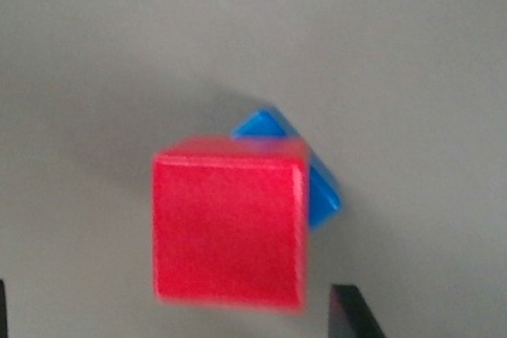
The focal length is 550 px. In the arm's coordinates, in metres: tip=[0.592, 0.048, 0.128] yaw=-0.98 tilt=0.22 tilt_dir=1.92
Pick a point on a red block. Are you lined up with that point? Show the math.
Red block: pixel (229, 198)
Where the gripper would land: (190, 271)
Offset right in the picture ~ 0.014 m
Offset up in the picture ~ 0.026 m
Picture right, in the arm's axes = (cos(yaw), sin(yaw)) = (cos(-0.98), sin(-0.98)) = (0.557, -0.830)
Picture up, in the arm's axes = (-sin(yaw), cos(yaw)) = (0.830, 0.557)
Move = offset right * picture right + offset up * picture up = 0.014 * (0.557, -0.830) + 0.026 * (0.830, 0.557) = (0.029, 0.003) m
New position = tip + move = (0.592, 0.048) + (0.029, 0.003) = (0.621, 0.051) m
Length of the move = sqrt(0.029**2 + 0.003**2) = 0.029 m
Lined up (within 0.02 m)? 0.029 >= 0.02, so no
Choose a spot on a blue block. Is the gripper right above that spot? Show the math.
Blue block: pixel (267, 122)
Where the gripper would land: (190, 271)
Offset right in the picture ~ 0.018 m
Offset up in the picture ~ 0.042 m
Picture right, in the arm's axes = (cos(yaw), sin(yaw)) = (cos(-0.98), sin(-0.98)) = (0.557, -0.830)
Picture up, in the arm's axes = (-sin(yaw), cos(yaw)) = (0.830, 0.557)
Move = offset right * picture right + offset up * picture up = 0.018 * (0.557, -0.830) + 0.042 * (0.830, 0.557) = (0.045, 0.008) m
New position = tip + move = (0.592, 0.048) + (0.045, 0.008) = (0.637, 0.056) m
Length of the move = sqrt(0.045**2 + 0.008**2) = 0.046 m
Lined up (within 0.02 m)? 0.046 >= 0.02, so no
